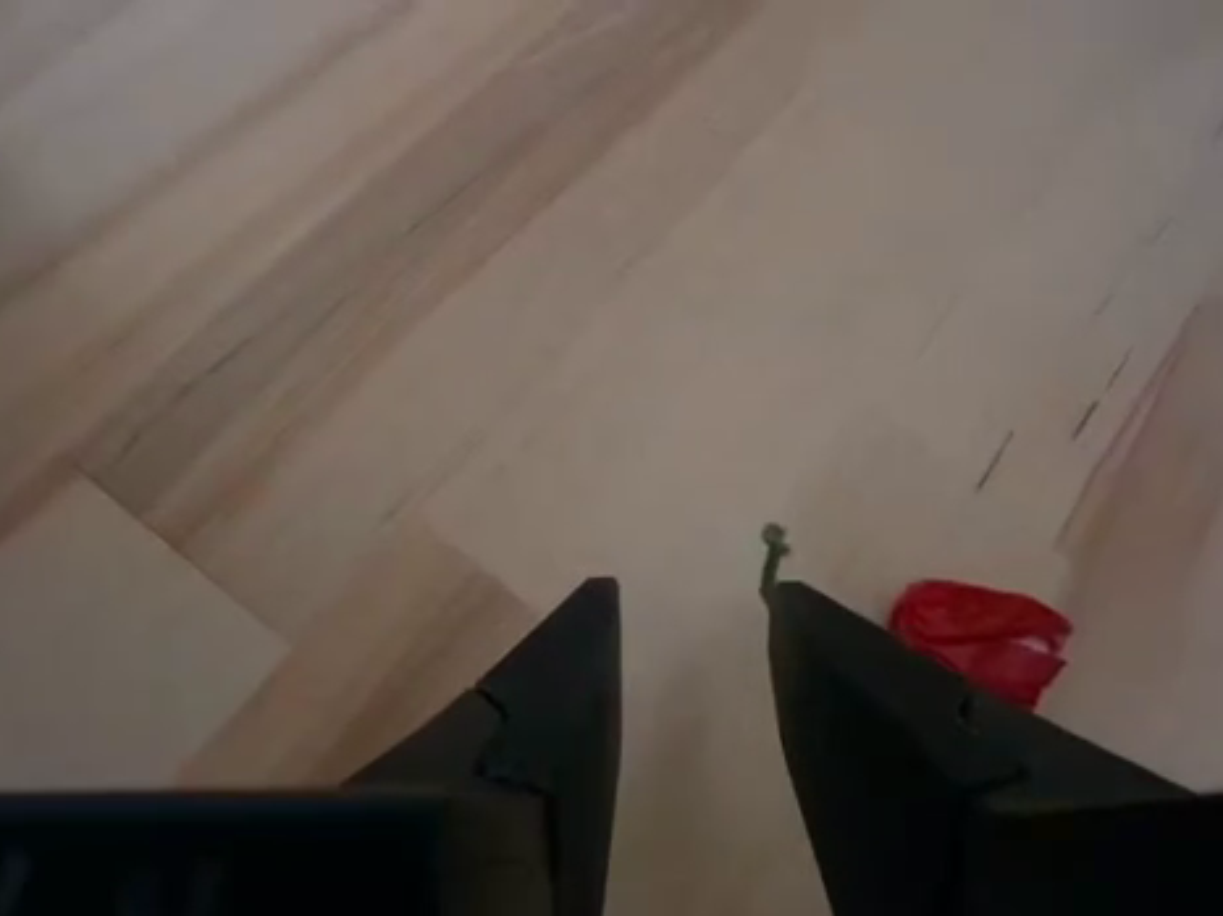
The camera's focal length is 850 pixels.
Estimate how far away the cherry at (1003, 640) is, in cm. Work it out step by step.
Actual span ~ 2.6 cm
Edges: (906, 587), (1060, 671)
Span in the image = sqrt((1060 - 906)**2 + (671 - 587)**2) = 175 px
Distance = focal length * actual span / span in the image = 850 * 2.6 / 175 = 12.6 cm
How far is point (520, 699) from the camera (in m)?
0.072
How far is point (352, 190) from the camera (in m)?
0.147
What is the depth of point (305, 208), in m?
0.145
